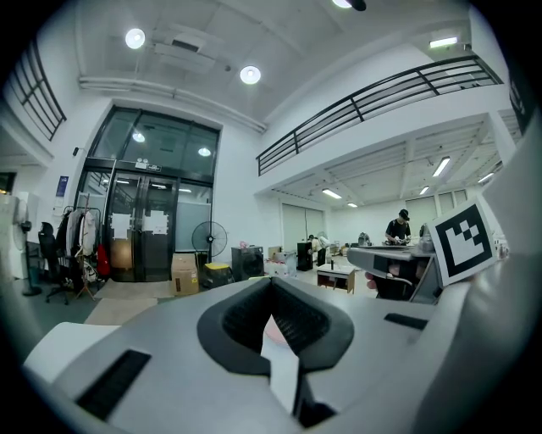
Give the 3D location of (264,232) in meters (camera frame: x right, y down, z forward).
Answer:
(-0.187, 0.591, 4.337)

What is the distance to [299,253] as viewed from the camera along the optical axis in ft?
16.656

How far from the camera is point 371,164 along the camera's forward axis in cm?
263.5

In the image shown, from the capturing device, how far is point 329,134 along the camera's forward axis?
99.16 inches

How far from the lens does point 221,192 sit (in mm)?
3579

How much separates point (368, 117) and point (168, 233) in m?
5.196

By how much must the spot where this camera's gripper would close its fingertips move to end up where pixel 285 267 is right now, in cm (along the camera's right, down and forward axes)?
(41.7, 136.3, 322.7)

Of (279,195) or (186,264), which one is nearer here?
(186,264)

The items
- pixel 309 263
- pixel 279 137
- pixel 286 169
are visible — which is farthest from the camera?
pixel 309 263

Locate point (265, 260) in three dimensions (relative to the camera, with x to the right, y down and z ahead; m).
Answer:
(-0.130, 1.270, 3.482)

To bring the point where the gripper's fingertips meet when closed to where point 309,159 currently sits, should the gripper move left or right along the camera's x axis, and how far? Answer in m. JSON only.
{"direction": "right", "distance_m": 0.862}

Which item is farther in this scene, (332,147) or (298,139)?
(298,139)

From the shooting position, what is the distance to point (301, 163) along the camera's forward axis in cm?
283.2

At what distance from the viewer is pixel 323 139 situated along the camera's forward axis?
2626 millimetres

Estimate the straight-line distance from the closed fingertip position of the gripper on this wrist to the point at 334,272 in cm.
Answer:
244.1

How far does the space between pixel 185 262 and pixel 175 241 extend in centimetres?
75.0

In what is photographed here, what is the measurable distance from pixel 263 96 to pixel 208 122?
2008 mm

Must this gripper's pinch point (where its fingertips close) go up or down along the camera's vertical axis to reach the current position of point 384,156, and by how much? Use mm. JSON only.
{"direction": "up", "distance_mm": 1414}

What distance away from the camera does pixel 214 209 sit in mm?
3389

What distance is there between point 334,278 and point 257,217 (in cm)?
288.5

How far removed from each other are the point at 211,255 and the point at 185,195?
70.32 inches

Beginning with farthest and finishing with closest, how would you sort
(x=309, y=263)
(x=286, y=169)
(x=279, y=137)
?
(x=309, y=263), (x=279, y=137), (x=286, y=169)

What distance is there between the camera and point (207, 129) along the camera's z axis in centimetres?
370.9

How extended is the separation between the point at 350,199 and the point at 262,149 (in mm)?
4632

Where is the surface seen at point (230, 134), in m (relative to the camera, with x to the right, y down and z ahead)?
(-1.370, -2.825, 3.957)

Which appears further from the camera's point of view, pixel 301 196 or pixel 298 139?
pixel 301 196

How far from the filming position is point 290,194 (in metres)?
5.428
